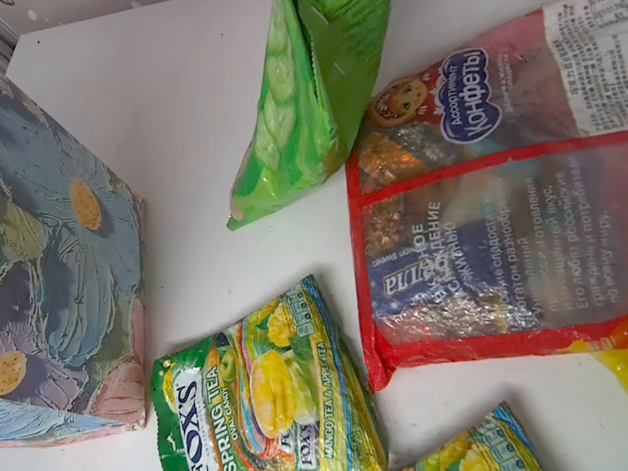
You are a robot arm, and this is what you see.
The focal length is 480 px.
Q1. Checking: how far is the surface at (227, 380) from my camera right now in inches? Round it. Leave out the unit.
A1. 13

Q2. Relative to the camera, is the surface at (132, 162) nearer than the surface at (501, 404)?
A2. no

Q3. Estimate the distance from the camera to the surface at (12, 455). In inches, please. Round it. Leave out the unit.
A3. 16

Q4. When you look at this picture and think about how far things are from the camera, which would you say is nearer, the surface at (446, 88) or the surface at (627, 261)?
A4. surface at (627, 261)

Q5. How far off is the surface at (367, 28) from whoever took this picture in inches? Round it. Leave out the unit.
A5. 11

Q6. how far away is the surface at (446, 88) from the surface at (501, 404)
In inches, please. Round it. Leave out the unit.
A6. 7

